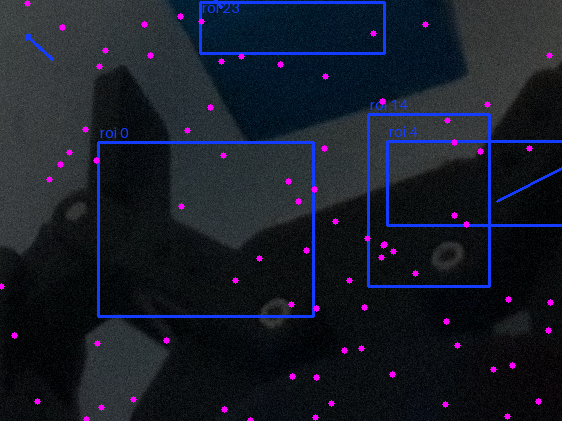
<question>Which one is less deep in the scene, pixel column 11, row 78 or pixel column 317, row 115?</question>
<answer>pixel column 317, row 115</answer>
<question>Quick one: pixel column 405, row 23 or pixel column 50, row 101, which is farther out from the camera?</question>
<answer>pixel column 50, row 101</answer>
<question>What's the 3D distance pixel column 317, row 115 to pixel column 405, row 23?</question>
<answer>2.9 centimeters</answer>
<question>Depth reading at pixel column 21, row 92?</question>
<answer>32.3 centimeters</answer>
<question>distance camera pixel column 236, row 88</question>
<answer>25.8 centimeters</answer>
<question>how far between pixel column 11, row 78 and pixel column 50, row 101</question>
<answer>1.3 centimeters</answer>
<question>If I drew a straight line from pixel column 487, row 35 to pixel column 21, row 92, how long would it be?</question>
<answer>12.1 centimeters</answer>
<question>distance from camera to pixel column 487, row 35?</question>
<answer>31.9 centimeters</answer>
